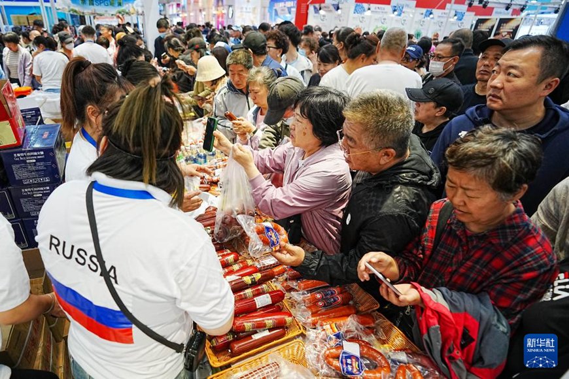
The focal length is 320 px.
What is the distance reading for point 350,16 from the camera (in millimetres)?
13195

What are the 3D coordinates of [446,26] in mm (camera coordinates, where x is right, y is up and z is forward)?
(7513, 7574, 14727)

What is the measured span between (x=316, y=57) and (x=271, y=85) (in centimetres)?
556

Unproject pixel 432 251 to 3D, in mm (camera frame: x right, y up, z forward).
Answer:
(717, -299, 1535)

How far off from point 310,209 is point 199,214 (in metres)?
0.88

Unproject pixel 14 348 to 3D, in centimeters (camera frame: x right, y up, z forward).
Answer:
(-136, -80, 159)

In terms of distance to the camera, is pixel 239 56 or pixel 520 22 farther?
pixel 520 22

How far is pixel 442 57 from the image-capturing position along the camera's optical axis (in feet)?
13.2

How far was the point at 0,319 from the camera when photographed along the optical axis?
1156 mm

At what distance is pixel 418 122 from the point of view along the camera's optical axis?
3.17m

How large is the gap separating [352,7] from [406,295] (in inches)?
562

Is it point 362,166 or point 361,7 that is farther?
point 361,7

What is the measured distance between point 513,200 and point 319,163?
100 cm

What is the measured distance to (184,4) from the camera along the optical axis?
22.4m

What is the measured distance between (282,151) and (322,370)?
5.23 feet

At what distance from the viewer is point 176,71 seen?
6.81m

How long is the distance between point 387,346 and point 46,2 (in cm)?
1873

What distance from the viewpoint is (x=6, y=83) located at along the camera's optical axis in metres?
2.29

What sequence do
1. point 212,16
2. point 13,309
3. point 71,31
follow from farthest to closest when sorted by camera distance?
1. point 212,16
2. point 71,31
3. point 13,309

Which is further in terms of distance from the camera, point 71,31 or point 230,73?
point 71,31

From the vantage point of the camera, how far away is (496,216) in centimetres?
132

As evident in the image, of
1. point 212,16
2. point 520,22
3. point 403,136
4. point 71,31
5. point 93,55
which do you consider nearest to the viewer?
point 403,136

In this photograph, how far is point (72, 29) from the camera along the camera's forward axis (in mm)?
13328
